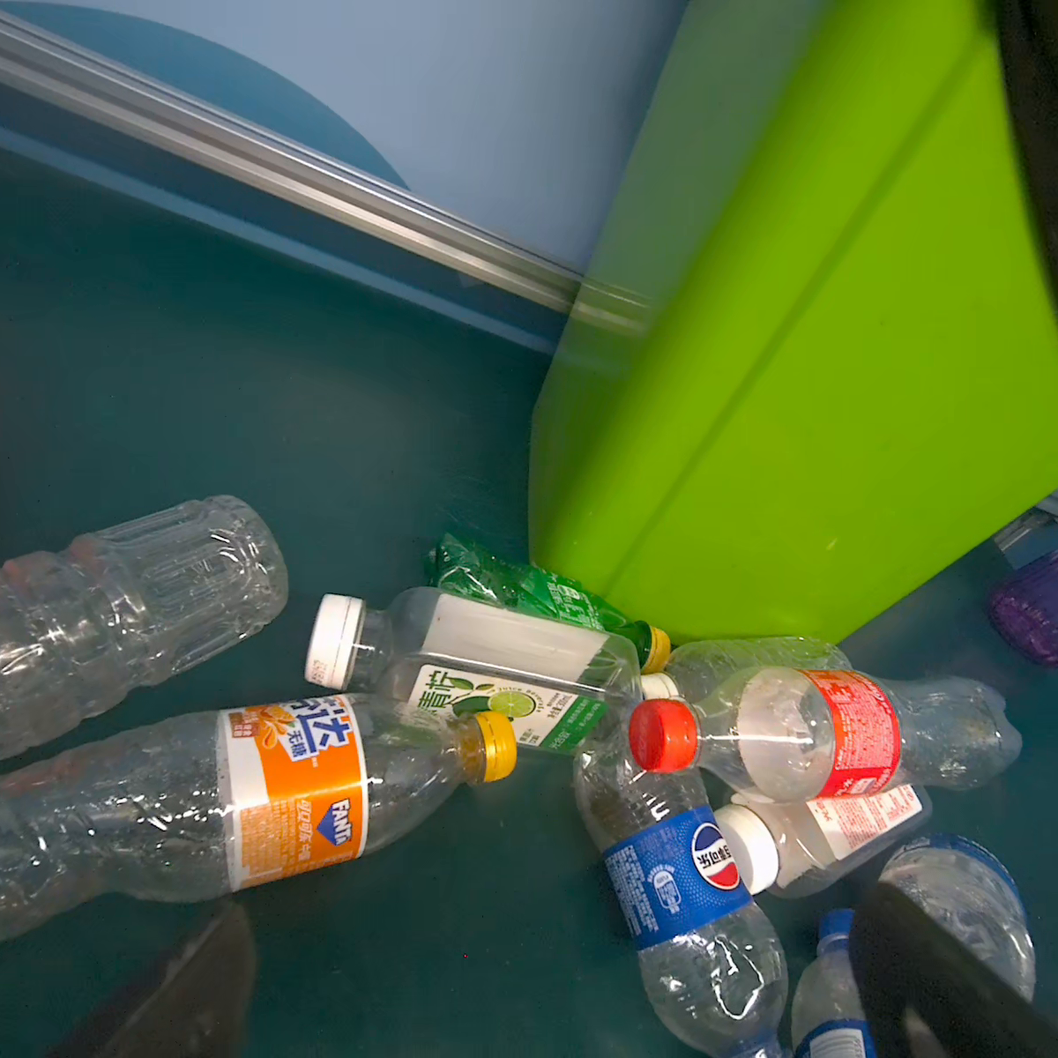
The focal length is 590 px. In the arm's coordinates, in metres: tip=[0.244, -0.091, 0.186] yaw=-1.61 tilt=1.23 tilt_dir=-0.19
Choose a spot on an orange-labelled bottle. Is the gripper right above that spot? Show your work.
Orange-labelled bottle: at (294, 787)
Spot straight below the gripper: (337, 1054)
Gap right in the image ≈ -0.039 m
Gap up in the image ≈ 0.064 m
Image right, in the arm's axes = (cos(yaw), sin(yaw)) = (cos(-1.61), sin(-1.61)) = (-0.039, -0.999)
Image up, in the arm's axes = (-sin(yaw), cos(yaw)) = (0.999, -0.039)
Move = gap right × image right + gap up × image up = -0.039 × (-0.039, -0.999) + 0.064 × (0.999, -0.039) = (0.065, 0.036) m
Target = tip + move = (0.244, -0.091) + (0.065, 0.036) = (0.309, -0.055) m
Distance to move = √(0.065² + 0.036²) = 0.074 m
Lined up (within 0.02 m)? 0.074 ≥ 0.02, so no
